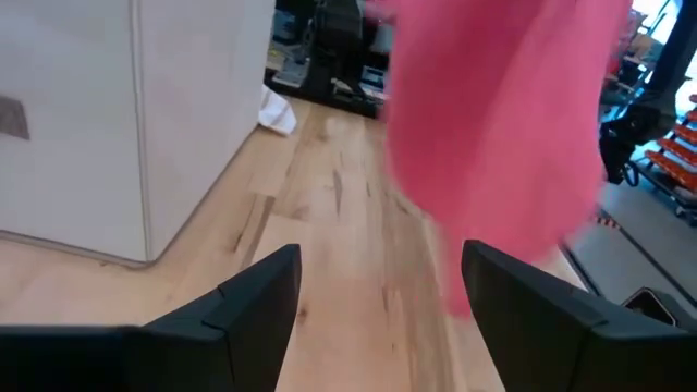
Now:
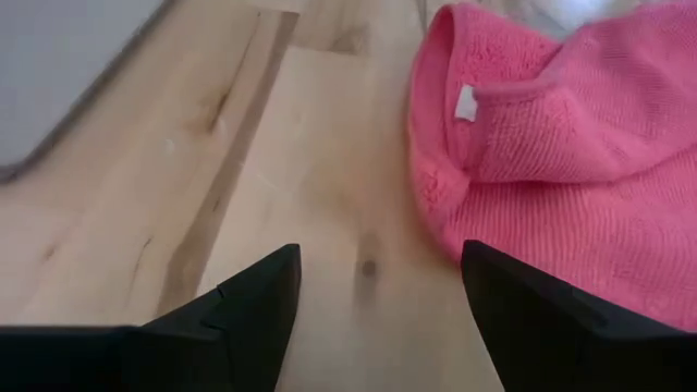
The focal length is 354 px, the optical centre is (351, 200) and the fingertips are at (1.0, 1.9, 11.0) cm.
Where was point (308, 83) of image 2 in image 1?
[279, 233]
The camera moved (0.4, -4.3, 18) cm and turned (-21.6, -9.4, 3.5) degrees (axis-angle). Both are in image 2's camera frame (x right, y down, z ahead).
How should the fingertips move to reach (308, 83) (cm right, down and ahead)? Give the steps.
In image 1: (279, 233)
Lens distortion: small
With the camera's turn undone = (279, 233) rotated by (21.6, 9.4, -3.5) degrees = (335, 100)
Disparity in x = 335 - 308 = 27 px
Pixels from centre = 335 - 351 = -16 px
Depth = (focal length * move right - pixels from centre * move ahead) / disparity = (354 * 0.4 - (-16) * 18) / 27 = (141.6 - (-288)) / 27 = 429.6 / 27 = 15.9 cm
Right of the camera = (x - centre x) * depth / focal length = (308 - 351) * 15.9 / 354 = -1.9 cm
Down from the camera = (y - centre y) * depth / focal length = (83 - 200) * 15.9 / 354 = -5.3 cm
From the fingertips = (right, down, depth) - fingertips = (-1.9, -5.3, 15.9) - (1.0, 1.9, 11.0) = (-2.9, -7.2, 4.9) cm
Between the fingers? no
